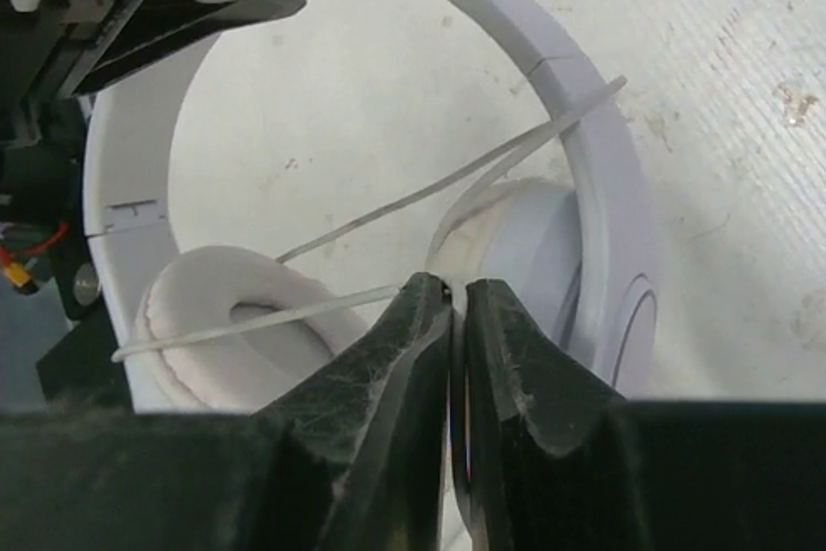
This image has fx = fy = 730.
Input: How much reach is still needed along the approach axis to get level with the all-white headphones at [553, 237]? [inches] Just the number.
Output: 0.9
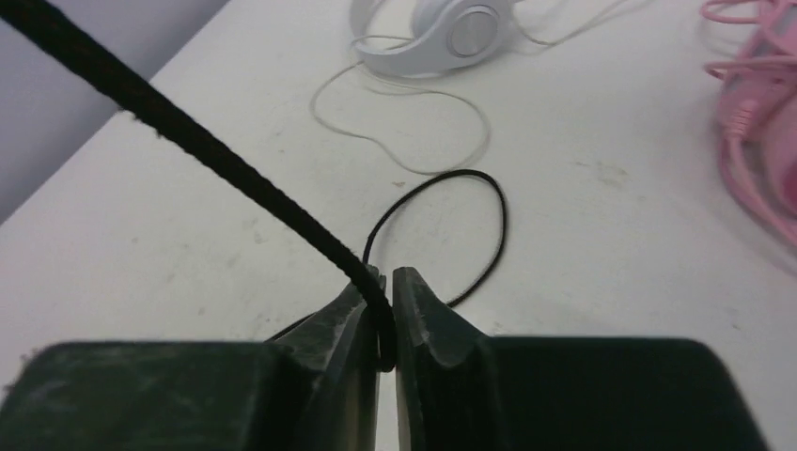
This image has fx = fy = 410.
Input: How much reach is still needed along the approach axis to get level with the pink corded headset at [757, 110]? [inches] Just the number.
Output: 4.3
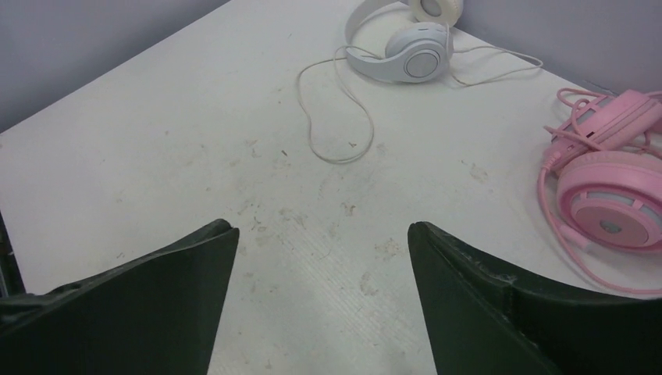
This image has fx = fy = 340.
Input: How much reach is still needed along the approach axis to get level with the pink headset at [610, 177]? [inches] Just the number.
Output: 4.2
